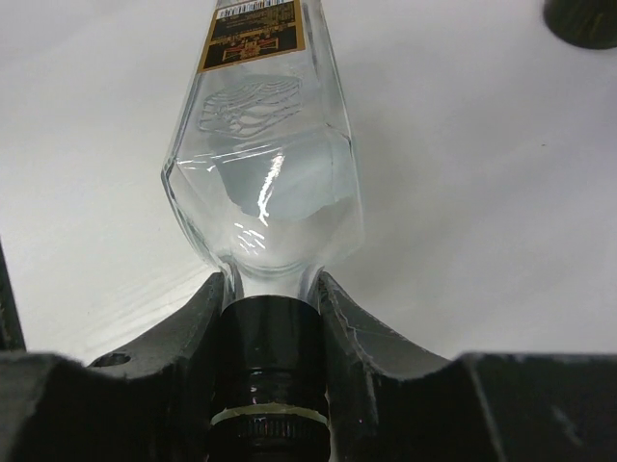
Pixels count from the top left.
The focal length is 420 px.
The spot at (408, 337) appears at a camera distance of 262 millimetres.
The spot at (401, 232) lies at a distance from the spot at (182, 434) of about 239 millimetres.
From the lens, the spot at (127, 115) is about 331 millimetres away.
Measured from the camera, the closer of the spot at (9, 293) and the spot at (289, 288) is the spot at (289, 288).
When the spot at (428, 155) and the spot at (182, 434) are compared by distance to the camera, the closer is the spot at (182, 434).
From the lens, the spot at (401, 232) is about 287 millimetres away.
